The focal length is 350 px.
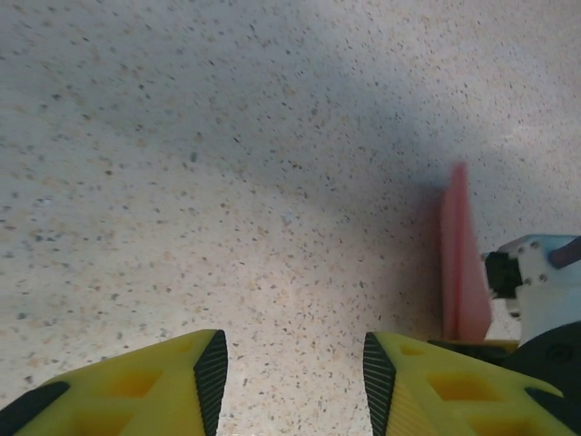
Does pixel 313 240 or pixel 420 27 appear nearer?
pixel 313 240

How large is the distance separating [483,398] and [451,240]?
217mm

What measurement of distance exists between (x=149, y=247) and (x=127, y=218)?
17 millimetres

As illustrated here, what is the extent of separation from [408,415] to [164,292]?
140 millimetres

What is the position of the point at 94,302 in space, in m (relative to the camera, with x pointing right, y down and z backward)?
(-0.088, 0.039, -0.158)

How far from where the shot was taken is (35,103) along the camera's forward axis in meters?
0.151

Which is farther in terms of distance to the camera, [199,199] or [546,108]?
[546,108]

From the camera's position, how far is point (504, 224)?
1.095 feet

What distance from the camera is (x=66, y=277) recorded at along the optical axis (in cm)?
15.3

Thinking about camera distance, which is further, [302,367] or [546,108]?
[546,108]

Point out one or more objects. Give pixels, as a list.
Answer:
- paper (462, 273)

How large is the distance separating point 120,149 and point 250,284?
96 mm

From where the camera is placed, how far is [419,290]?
0.269 meters

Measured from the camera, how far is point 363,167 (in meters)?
0.245

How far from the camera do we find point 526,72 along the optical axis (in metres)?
0.368

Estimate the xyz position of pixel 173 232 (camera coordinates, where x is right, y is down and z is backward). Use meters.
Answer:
(-0.059, 0.007, -0.178)

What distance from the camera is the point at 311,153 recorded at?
0.733 feet

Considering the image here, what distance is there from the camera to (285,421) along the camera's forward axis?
0.673 ft
